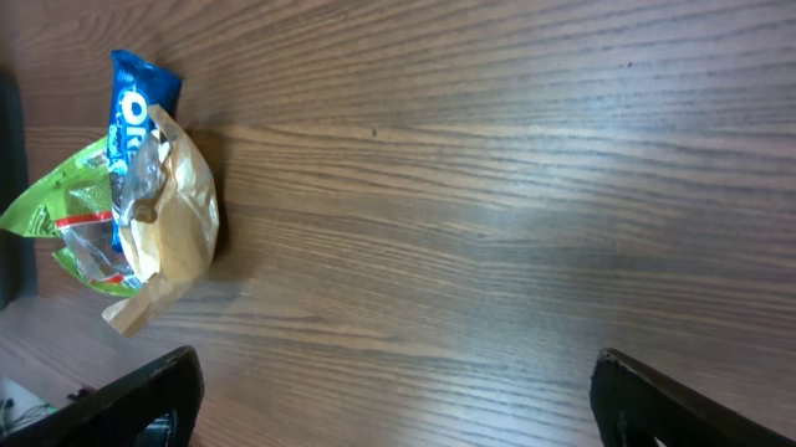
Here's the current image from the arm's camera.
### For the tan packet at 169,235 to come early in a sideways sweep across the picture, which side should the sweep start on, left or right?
left

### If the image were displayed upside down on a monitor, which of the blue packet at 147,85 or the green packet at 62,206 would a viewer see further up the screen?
the green packet

